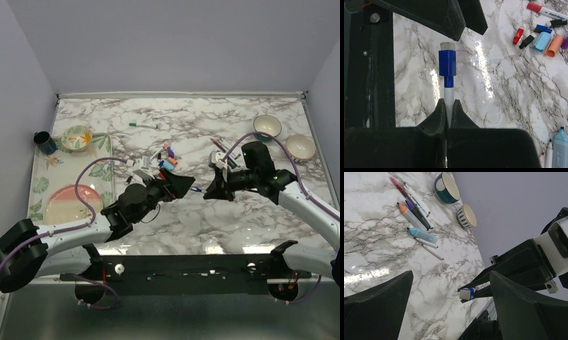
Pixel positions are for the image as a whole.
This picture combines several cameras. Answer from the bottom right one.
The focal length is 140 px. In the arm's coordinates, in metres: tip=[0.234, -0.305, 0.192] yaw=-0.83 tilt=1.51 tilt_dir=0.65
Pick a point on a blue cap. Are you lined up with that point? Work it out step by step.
Blue cap: at (468, 293)
Spot straight below the gripper: (372, 301)
Gap right in the image ≈ 0.064 m
Gap up in the image ≈ 0.001 m
Image right, in the arm's axes = (cos(yaw), sin(yaw)) = (cos(-0.83), sin(-0.83)) = (0.675, -0.738)
Image up, in the arm's axes = (-sin(yaw), cos(yaw)) = (0.738, 0.675)
Move = gap right * image right + gap up * image up = 0.064 * (0.675, -0.738) + 0.001 * (0.738, 0.675) = (0.044, -0.047) m
New position = tip + move = (0.234, -0.305) + (0.044, -0.047) = (0.278, -0.352) m
Distance to move = sqrt(0.044^2 + (-0.047)^2) = 0.064 m
Lined up (within 0.02 m)? 0.064 >= 0.02, so no
